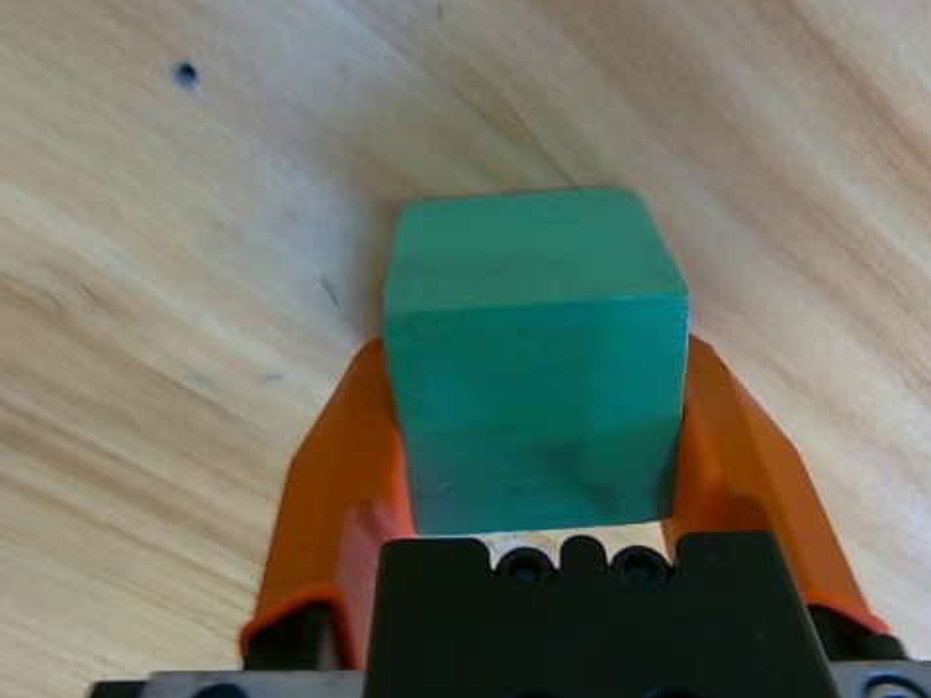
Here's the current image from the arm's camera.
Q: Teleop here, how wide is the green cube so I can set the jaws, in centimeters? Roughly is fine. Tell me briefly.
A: Just about 4 centimeters.
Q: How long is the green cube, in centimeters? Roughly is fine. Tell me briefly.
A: 6 centimeters or so.
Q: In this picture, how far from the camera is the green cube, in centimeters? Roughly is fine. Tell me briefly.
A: Maybe 10 centimeters.
